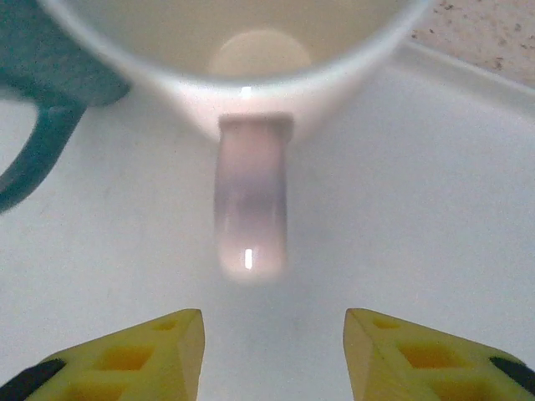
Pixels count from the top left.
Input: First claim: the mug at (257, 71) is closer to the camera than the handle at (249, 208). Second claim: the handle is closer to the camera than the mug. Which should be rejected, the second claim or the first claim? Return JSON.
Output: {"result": "the first claim"}
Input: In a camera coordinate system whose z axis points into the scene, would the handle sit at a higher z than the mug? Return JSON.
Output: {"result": "no"}
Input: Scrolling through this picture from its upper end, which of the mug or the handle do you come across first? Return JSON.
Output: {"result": "the mug"}
